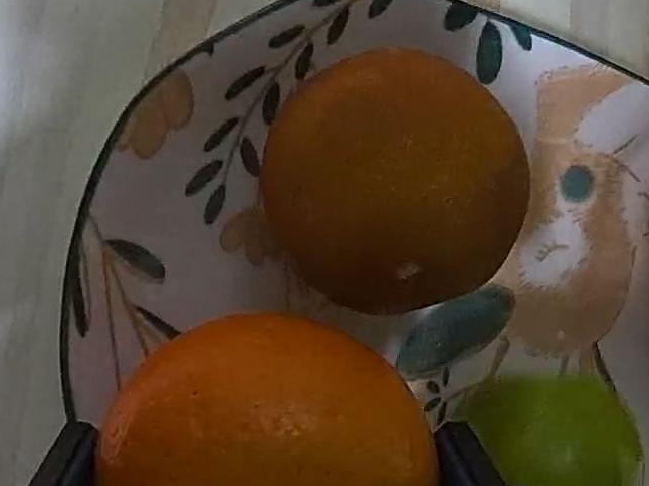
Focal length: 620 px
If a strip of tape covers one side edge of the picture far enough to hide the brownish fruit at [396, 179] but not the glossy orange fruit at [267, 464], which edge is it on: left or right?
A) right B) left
A) right
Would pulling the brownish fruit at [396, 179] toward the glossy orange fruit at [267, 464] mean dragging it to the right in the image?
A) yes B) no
B) no
